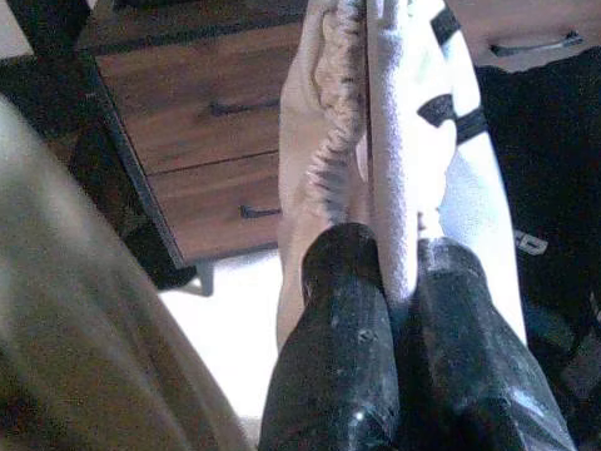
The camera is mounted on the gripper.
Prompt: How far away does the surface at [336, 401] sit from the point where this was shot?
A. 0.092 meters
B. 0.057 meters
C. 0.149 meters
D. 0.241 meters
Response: B

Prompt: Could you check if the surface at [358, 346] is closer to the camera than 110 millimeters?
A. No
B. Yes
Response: B

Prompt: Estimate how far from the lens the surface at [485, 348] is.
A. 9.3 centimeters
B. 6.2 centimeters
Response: B

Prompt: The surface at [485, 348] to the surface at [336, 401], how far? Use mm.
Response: 20 millimeters

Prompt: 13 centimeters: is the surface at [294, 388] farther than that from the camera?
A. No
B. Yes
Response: A

